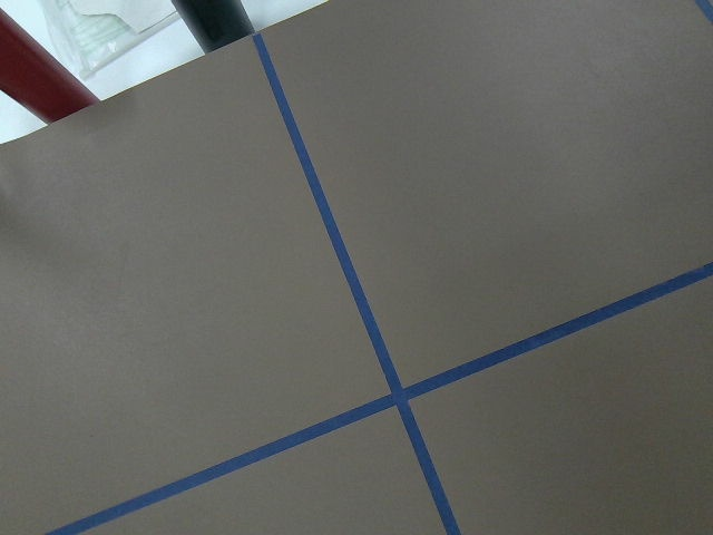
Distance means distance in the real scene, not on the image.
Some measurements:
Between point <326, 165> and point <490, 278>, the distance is 187 mm.
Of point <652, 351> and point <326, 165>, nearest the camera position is point <652, 351>.
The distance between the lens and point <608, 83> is 476 mm.
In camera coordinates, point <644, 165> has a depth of 451 mm.
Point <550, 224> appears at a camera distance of 450 mm.
